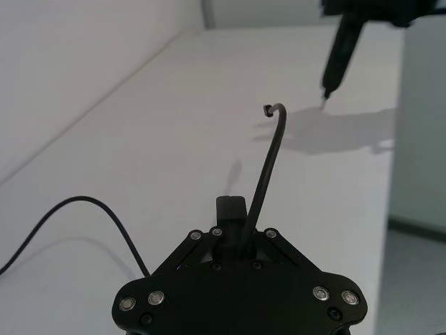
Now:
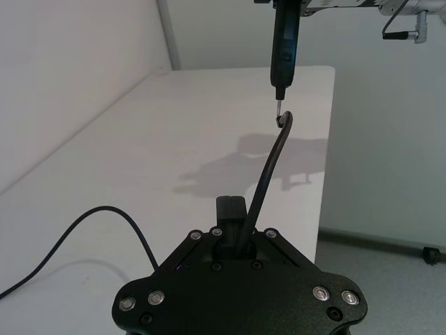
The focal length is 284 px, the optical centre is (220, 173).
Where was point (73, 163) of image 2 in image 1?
[97, 134]
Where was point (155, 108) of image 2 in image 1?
[186, 73]
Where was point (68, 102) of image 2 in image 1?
[92, 65]
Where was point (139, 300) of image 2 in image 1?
on the gripper
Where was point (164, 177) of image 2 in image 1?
[195, 154]
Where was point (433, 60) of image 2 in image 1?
out of view
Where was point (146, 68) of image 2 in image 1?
[176, 27]
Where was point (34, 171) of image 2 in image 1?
[56, 142]
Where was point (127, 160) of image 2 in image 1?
[155, 133]
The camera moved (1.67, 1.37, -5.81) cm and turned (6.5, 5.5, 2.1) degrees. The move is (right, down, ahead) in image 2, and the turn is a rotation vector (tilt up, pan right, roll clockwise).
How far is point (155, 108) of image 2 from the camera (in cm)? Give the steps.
Same point in image 1: (186, 73)
Lens distortion: small
Without the rotation = (186, 73) rotated by (-6.5, -5.5, -2.1) degrees = (156, 108)
Shift in x = 156 - 155 = 1 px, too small to triangulate
Depth: about 66.9 cm
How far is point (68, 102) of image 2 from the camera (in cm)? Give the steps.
Same point in image 1: (92, 65)
Lens distortion: small
Without the rotation = (92, 65) rotated by (-6.5, -5.5, -2.1) degrees = (60, 101)
Shift in x = 60 - 68 = -8 px, too small to triangulate
Depth: about 57.1 cm
